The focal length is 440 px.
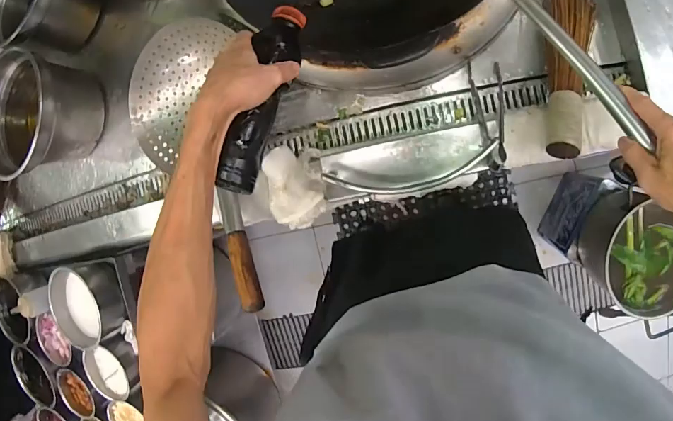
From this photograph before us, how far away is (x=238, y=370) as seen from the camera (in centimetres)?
143.2

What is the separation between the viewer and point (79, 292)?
702mm

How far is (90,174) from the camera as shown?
0.81m

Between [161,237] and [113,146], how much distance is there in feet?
1.80

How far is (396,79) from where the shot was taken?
2.110 ft

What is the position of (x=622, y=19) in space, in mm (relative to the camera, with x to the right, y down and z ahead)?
(439, -303, 526)

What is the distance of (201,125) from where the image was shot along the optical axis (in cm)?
36.9

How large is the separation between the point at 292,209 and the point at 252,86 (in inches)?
9.47

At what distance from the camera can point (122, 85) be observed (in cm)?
77.6

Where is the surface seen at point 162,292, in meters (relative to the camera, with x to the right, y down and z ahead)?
(-0.148, 0.068, 0.340)

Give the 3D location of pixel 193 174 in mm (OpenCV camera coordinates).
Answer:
(-125, -30, 365)

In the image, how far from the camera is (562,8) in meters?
0.53

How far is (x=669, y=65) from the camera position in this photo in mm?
494

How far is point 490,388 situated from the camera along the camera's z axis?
261 mm
